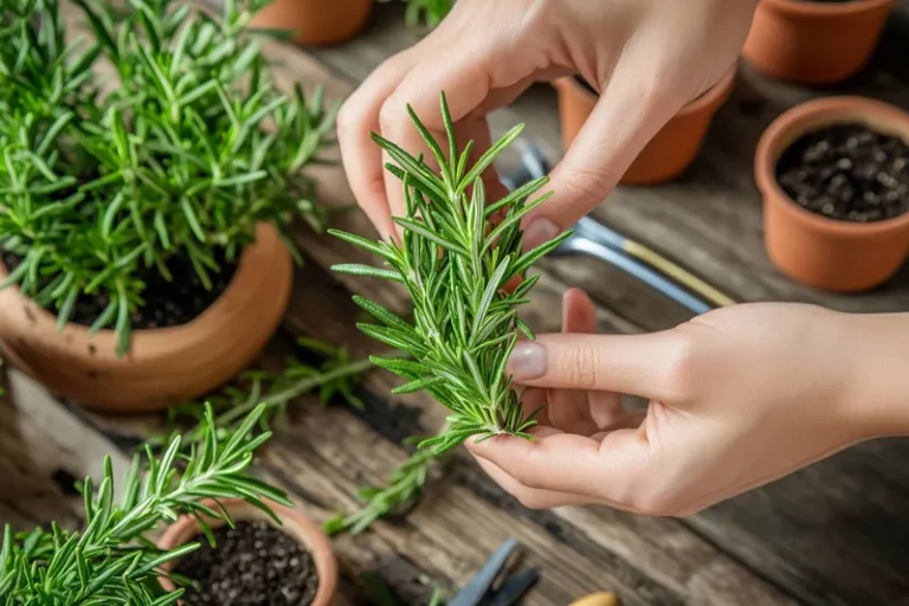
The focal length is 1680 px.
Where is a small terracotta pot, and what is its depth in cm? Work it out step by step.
Pixel: (658, 147)
Endpoints: (561, 118), (703, 135)
Size in the image = √((703 − 561)² + (135 − 118)²) = 143 px
True size ≈ 6.8 cm
Depth = focal length × true size / size in the image = 1680 × 6.8 / 143 = 79.9 cm
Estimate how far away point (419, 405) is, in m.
0.771
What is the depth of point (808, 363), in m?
0.624
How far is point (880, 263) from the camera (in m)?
0.769
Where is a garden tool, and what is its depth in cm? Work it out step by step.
Pixel: (621, 249)
Endpoints: (513, 173), (711, 308)
Size in the image = √((711 − 513)² + (308 − 173)²) = 240 px
True size ≈ 11.3 cm
Depth = focal length × true size / size in the image = 1680 × 11.3 / 240 = 79.1 cm
